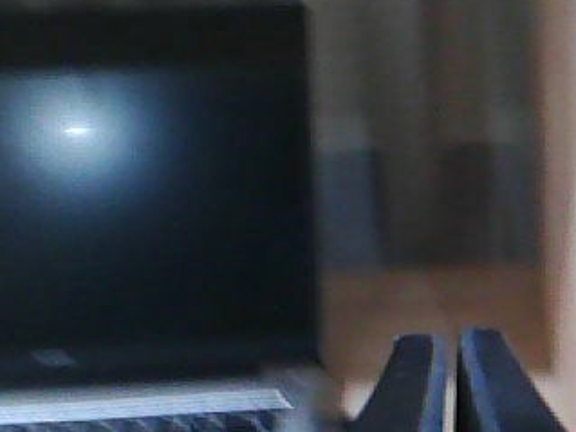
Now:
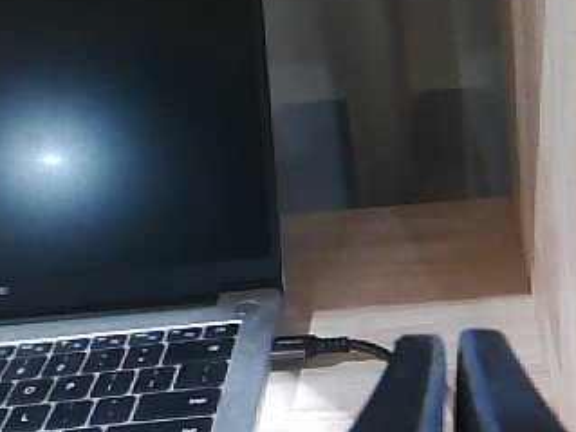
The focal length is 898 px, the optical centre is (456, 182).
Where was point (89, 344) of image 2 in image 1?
[151, 422]
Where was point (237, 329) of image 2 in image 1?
[283, 410]
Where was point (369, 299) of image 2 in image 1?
hidden
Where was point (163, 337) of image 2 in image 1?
[216, 415]
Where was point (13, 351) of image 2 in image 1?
[81, 426]
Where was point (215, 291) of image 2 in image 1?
[263, 367]
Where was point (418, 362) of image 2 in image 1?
on the gripper
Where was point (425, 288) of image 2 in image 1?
hidden
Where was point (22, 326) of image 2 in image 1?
[88, 398]
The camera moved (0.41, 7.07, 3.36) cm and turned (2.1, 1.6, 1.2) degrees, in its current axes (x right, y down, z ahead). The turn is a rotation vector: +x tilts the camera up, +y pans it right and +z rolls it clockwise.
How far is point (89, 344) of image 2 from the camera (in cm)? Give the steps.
Same point in image 1: (151, 422)
Lens distortion: small
Corrected for the turn = (151, 422) rotated by (-2.1, -1.6, -1.2) degrees = (125, 467)
Disparity in y = 467 − 344 = 123 px
Pixels from centre = 467 − 182 = 285 px
Depth = (focal length × move down − pixels from centre × move ahead) / disparity = (898 × 7.07 − 285 × 3.36) / 123 = (6348.86 − 957.6) / 123 = 5391.26 / 123 = 43.8 cm
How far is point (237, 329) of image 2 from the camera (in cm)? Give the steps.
Same point in image 1: (283, 410)
Lens distortion: small
Corrected for the turn = (283, 410) rotated by (-2.1, -1.6, -1.2) degrees = (260, 451)
Disparity in y = 451 − 329 = 122 px
Pixels from centre = 451 − 182 = 269 px
Depth = (focal length × move down − pixels from centre × move ahead) / disparity = (898 × 7.07 − 269 × 3.36) / 122 = (6348.86 − 903.84) / 122 = 5445.02 / 122 = 44.6 cm
